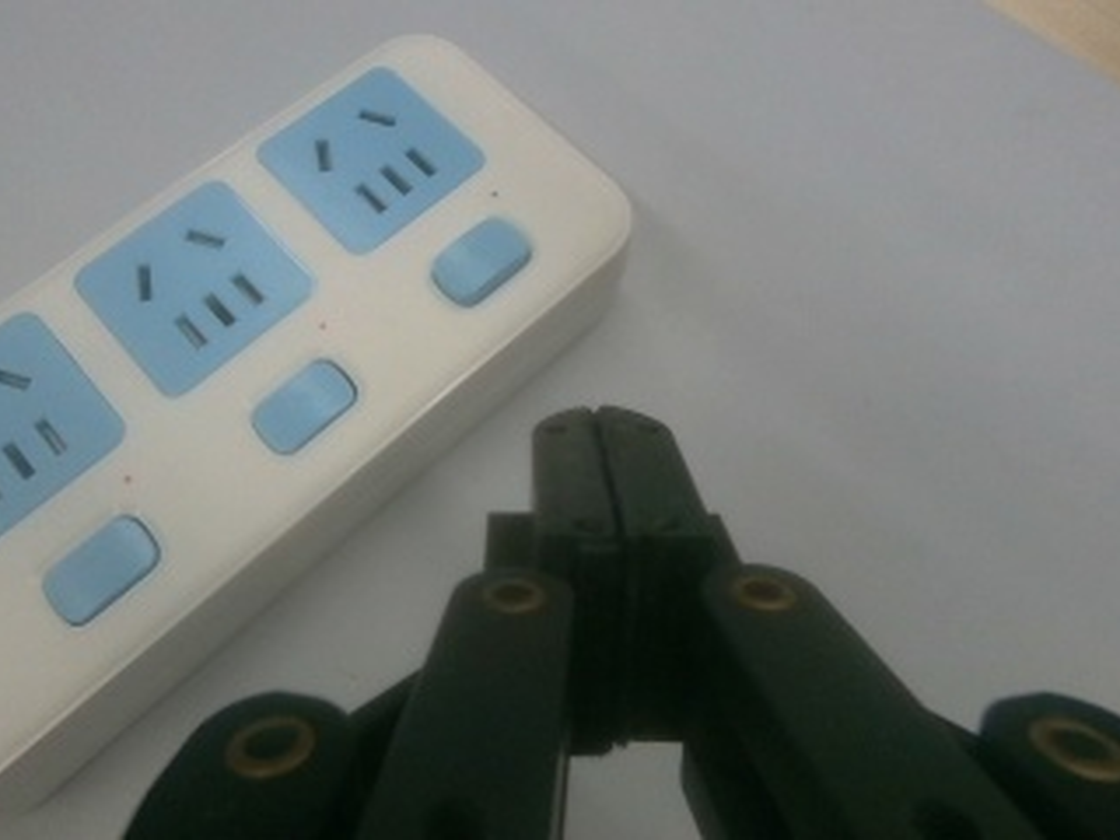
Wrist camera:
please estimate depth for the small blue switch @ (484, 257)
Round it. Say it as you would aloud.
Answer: Fourteen centimetres
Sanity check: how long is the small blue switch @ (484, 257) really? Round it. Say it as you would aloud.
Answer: Two centimetres
